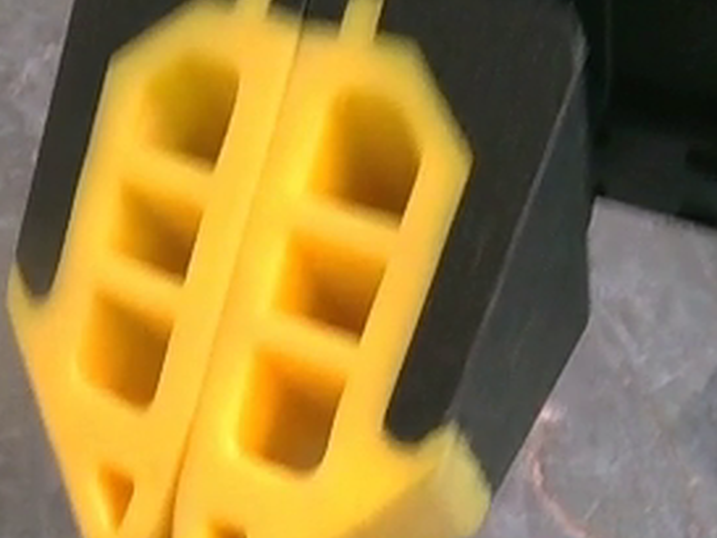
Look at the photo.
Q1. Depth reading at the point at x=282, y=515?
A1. 9.4 cm

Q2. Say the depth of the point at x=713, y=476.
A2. 33.6 cm

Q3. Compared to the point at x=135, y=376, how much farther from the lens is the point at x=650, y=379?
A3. 25.2 cm

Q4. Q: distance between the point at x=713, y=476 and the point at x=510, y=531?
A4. 7.0 cm

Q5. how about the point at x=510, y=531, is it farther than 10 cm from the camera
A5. Yes

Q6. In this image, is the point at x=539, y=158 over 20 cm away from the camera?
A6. No

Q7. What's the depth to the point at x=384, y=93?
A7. 9.4 cm

